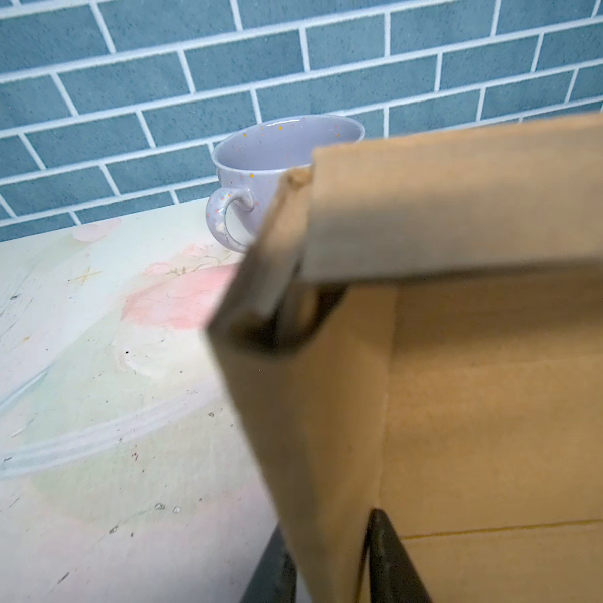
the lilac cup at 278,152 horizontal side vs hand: left
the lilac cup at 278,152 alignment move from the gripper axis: 4 cm left, 8 cm up
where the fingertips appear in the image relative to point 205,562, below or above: above
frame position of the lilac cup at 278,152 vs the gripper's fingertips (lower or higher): higher
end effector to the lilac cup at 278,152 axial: 29 cm
